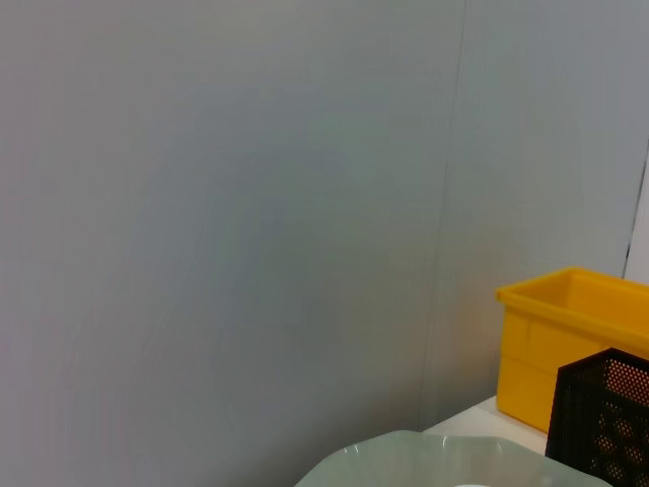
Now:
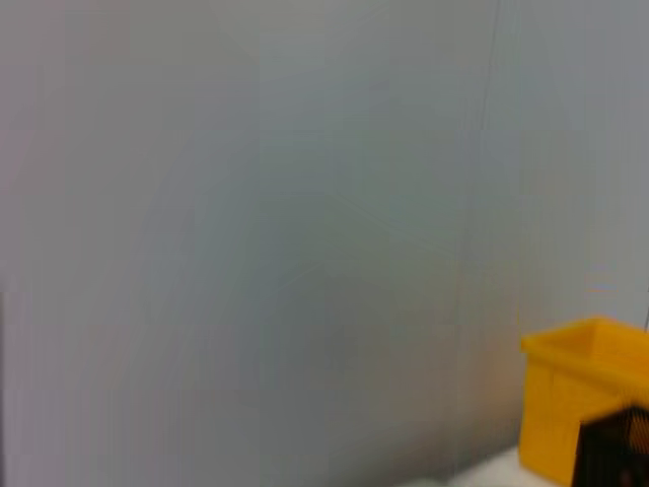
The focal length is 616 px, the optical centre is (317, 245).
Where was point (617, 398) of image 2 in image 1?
[594, 343]
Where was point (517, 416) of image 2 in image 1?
[495, 367]
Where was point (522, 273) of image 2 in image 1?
[499, 223]
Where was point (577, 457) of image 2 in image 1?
[555, 401]
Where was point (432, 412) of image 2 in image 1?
[410, 364]
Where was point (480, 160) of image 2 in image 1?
[456, 107]
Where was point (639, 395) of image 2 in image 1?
[617, 340]
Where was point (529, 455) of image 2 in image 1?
[506, 401]
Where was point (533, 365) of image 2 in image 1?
[511, 314]
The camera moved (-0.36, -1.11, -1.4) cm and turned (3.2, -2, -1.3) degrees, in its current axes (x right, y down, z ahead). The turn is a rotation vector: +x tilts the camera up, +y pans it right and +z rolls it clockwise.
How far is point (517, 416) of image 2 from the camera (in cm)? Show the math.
Same point in image 1: (495, 367)
Lens distortion: small
Without the rotation = (495, 367) rotated by (-3.2, 2, 1.3) degrees = (518, 409)
Disparity in y = 409 - 416 = -7 px, too small to triangulate
Depth by eye ≈ 67.4 cm
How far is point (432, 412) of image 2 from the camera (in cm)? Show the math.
Same point in image 1: (410, 364)
Lens distortion: small
Without the rotation = (410, 364) rotated by (-3.2, 2, 1.3) degrees = (430, 403)
Disparity in y = 403 - 412 = -9 px, too small to triangulate
Depth by eye ≈ 58.8 cm
